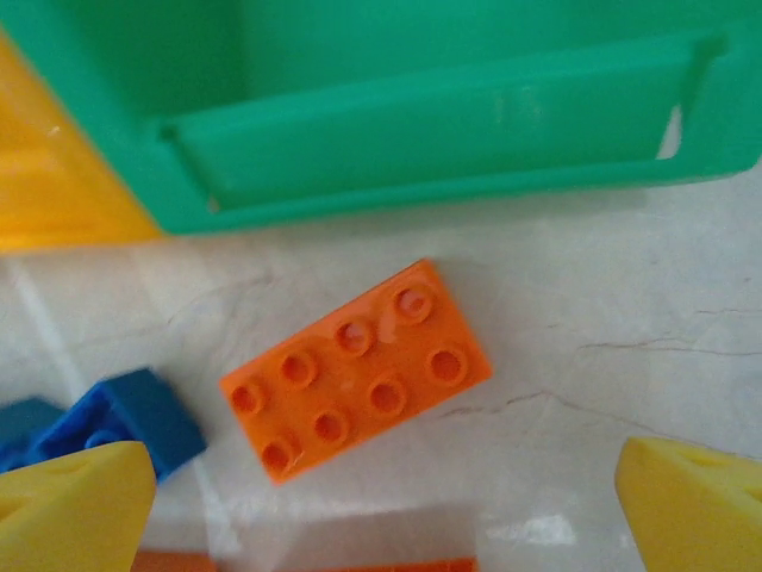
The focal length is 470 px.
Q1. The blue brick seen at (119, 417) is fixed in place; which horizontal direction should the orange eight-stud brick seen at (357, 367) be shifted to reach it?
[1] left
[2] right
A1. 1

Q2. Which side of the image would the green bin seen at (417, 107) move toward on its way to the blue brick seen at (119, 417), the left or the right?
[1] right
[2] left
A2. 2

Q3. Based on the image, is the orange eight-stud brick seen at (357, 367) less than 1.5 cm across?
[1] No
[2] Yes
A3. 1

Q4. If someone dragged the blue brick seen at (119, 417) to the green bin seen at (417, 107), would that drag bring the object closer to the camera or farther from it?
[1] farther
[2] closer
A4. 2

